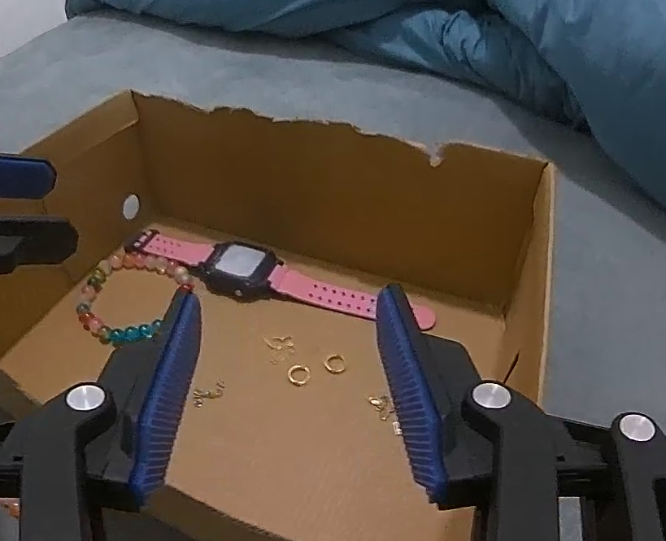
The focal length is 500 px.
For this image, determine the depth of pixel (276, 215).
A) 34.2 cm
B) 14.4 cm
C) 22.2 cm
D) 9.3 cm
A
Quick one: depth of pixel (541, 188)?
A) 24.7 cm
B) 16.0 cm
A
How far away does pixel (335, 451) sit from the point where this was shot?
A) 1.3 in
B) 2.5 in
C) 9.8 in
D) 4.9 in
C
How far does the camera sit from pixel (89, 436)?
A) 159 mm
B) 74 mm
B
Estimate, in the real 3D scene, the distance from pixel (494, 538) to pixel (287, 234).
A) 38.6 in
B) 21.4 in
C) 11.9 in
C
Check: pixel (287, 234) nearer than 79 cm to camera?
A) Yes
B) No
A
